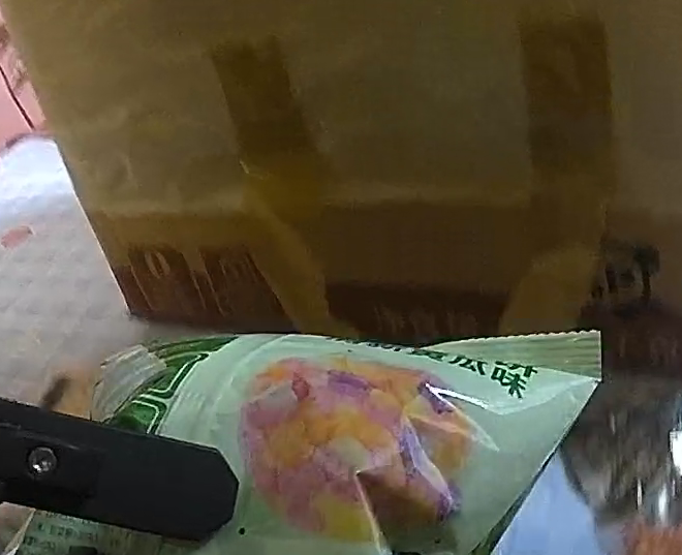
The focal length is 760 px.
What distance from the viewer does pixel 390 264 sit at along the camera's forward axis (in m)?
0.31

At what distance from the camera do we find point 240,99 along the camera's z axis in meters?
0.28

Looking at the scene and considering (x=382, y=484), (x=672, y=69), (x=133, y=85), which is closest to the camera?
(x=382, y=484)

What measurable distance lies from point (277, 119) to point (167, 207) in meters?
0.08

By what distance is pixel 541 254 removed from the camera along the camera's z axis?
0.27 meters

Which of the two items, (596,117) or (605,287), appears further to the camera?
(605,287)

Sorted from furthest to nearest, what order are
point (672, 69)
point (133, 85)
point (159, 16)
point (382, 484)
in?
point (133, 85) → point (159, 16) → point (672, 69) → point (382, 484)

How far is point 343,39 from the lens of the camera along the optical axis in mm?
253

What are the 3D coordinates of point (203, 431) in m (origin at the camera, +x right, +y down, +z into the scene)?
(-0.027, 0.030, 0.148)

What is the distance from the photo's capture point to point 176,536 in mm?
131

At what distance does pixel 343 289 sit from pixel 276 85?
0.09m

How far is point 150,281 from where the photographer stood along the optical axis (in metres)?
0.37

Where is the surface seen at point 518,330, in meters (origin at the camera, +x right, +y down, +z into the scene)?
(0.064, 0.018, 0.275)

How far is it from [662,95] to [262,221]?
167mm

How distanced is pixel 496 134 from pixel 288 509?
16.6cm

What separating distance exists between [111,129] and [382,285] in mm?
133

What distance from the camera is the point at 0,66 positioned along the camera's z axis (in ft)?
2.24

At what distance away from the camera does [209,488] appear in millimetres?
133

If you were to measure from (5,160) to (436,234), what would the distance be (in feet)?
1.72

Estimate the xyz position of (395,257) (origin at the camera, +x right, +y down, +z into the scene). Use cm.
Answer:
(2.1, -0.8, 30.5)

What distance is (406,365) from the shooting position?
0.521ft

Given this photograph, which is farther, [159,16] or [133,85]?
[133,85]

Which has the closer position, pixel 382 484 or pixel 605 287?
pixel 382 484
